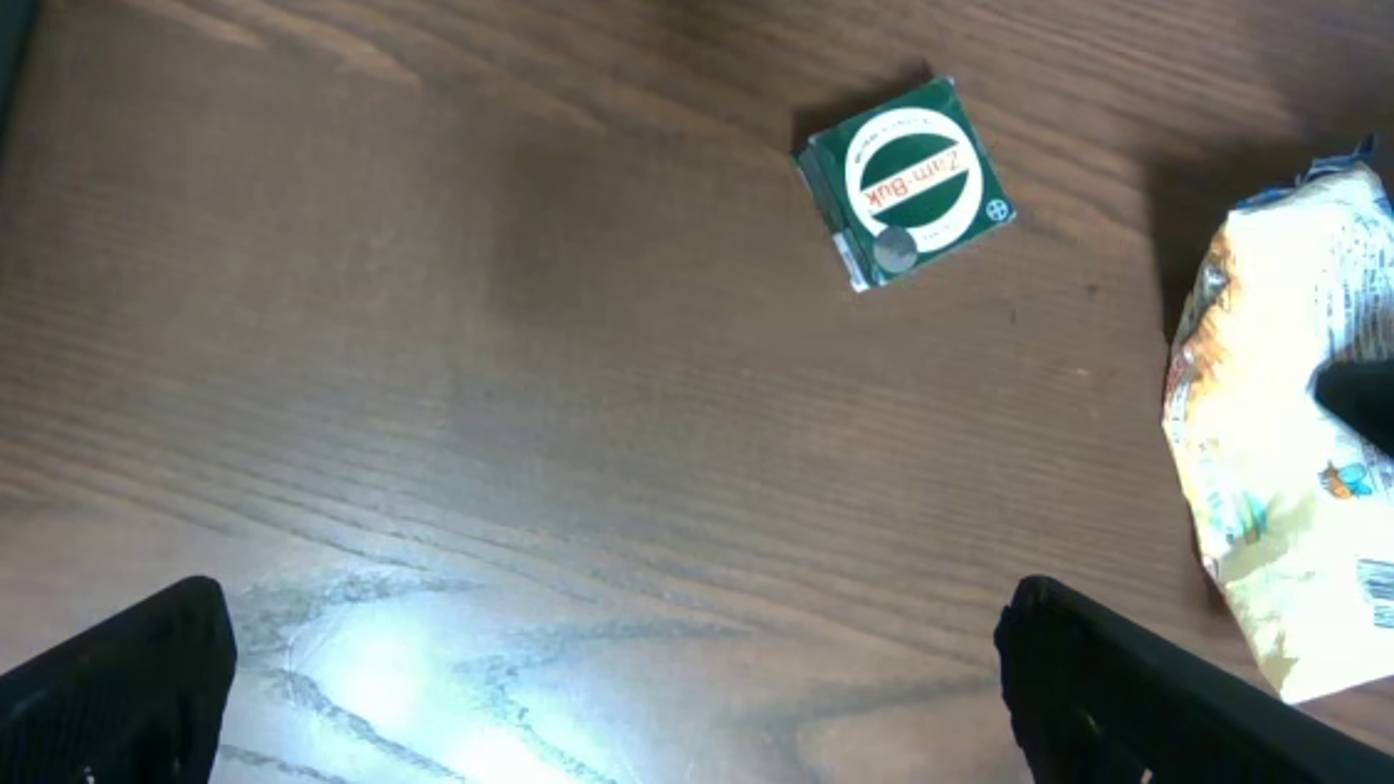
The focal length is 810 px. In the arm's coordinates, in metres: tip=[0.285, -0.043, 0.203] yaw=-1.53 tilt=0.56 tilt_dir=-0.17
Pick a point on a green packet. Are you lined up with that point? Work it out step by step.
Green packet: pixel (895, 169)
Going straight down, the gripper lands at: (532, 479)
Error right in the image ≈ 0.134 m
Error up in the image ≈ 0.120 m
Image right, in the arm's axes = (cos(yaw), sin(yaw)) = (cos(-1.53), sin(-1.53)) = (0.041, -0.999)
Image up, in the arm's axes = (-sin(yaw), cos(yaw)) = (0.999, 0.041)
Move = error right · image right + error up · image up = 0.134 · (0.041, -0.999) + 0.120 · (0.999, 0.041) = (0.125, -0.129) m
Target = tip + move = (0.285, -0.043) + (0.125, -0.129) = (0.410, -0.172) m
Length of the move = √(0.125² + (-0.129)²) = 0.180 m
Lined up (within 0.02 m)? 0.180 ≥ 0.02, so no
